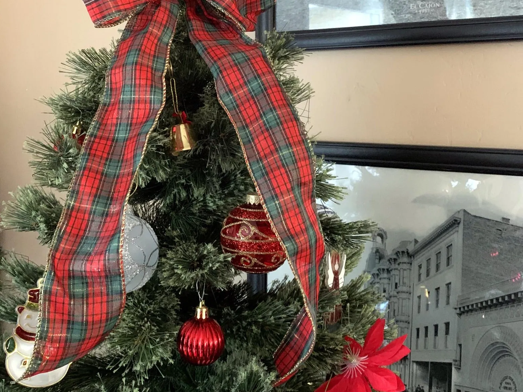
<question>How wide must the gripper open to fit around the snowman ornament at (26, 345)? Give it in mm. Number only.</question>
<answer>75</answer>
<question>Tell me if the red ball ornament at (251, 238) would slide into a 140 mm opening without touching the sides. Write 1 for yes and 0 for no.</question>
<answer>1</answer>
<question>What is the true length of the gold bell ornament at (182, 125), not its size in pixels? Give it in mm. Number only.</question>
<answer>101</answer>
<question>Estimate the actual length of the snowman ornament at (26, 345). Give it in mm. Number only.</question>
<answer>108</answer>
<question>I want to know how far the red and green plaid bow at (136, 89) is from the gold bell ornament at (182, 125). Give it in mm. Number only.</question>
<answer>93</answer>
